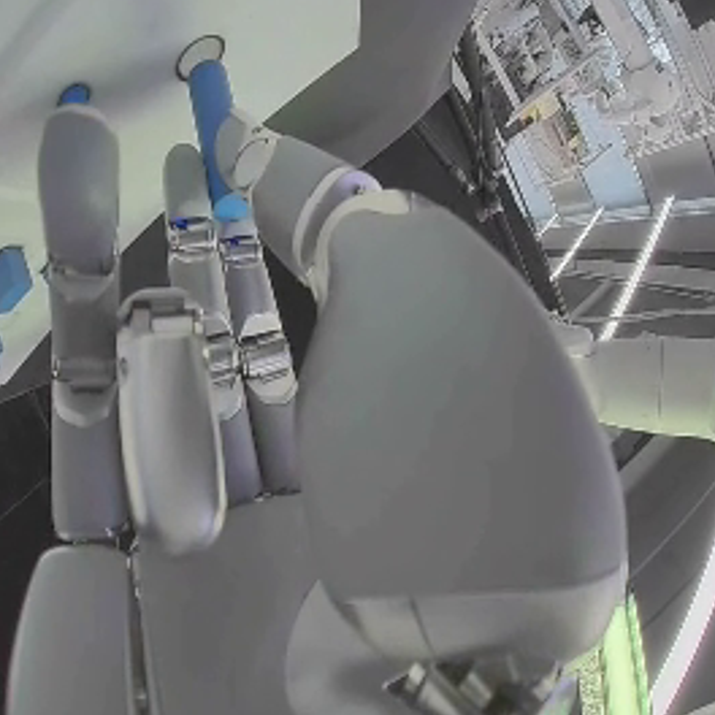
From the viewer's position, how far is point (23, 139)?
3.13 inches

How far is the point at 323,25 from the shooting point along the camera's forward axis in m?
0.156

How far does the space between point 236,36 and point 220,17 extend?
1.6 cm

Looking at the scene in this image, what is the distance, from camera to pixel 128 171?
144 mm

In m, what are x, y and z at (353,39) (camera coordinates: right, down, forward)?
(0.000, -0.158, 0.193)

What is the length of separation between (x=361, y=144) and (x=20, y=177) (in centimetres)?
42.6

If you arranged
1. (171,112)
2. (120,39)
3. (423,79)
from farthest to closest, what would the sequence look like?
(423,79)
(171,112)
(120,39)

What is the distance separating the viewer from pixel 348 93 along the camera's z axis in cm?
26.7

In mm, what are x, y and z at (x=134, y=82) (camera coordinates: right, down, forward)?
(-80, -76, 99)

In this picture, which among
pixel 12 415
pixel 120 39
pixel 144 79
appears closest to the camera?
pixel 120 39

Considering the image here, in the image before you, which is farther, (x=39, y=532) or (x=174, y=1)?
(x=39, y=532)

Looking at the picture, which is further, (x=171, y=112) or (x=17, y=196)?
(x=171, y=112)

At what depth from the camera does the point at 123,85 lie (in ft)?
0.316

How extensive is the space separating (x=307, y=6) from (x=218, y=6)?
0.177 ft

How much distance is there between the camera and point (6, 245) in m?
0.112

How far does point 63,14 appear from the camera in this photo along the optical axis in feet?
0.187

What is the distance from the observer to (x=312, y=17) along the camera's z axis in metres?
0.143

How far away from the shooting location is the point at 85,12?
6.2 cm

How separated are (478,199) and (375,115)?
0.347m

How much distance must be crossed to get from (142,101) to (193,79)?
22 millimetres

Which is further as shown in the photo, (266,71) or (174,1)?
(266,71)

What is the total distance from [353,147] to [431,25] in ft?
0.662

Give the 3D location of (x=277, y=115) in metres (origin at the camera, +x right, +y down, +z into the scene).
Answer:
(-0.052, -0.127, 0.215)
